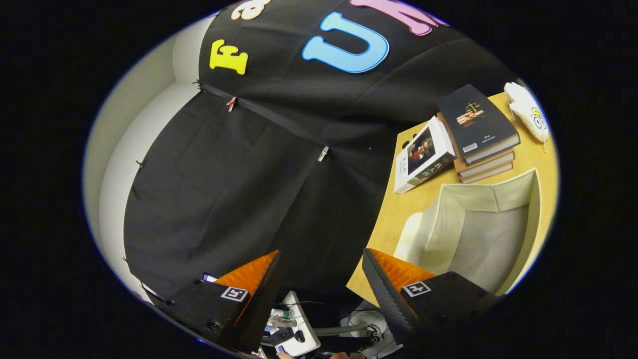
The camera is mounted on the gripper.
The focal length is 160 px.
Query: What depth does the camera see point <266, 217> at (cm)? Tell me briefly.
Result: From where the picture was taken, point <266, 217> is about 78.3 centimeters away.
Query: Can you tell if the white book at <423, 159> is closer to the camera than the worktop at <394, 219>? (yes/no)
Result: yes
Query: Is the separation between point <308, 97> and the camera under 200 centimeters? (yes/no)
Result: yes
